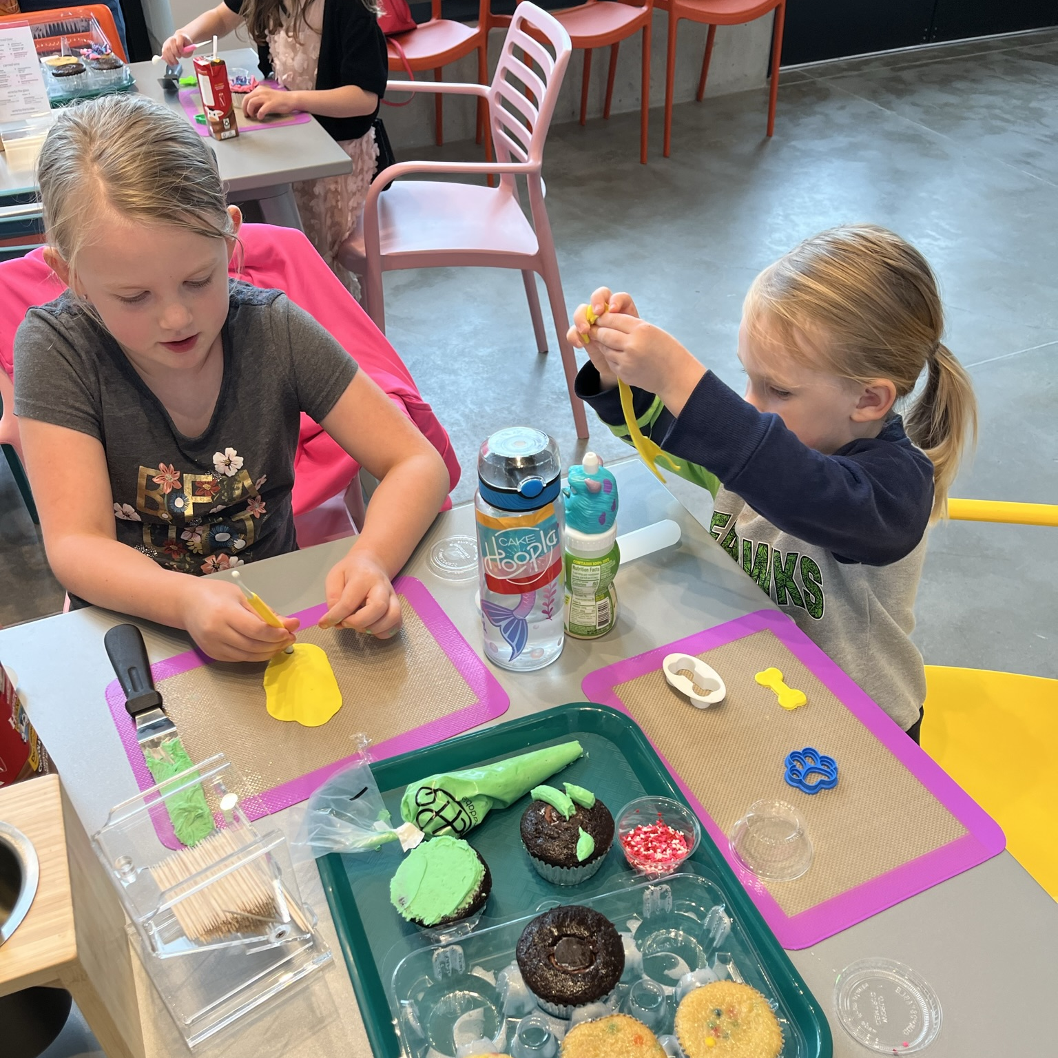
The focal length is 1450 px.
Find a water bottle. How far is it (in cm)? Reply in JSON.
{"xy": [521, 547], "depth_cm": 111.2}
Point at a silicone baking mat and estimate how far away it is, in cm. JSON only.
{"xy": [747, 760], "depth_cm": 112.1}
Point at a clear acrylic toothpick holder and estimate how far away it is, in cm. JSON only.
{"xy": [209, 900], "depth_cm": 98.2}
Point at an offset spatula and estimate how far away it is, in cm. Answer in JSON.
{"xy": [158, 734], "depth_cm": 112.1}
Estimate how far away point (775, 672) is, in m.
1.192
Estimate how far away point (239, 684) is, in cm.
119.3
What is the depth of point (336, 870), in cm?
105.6
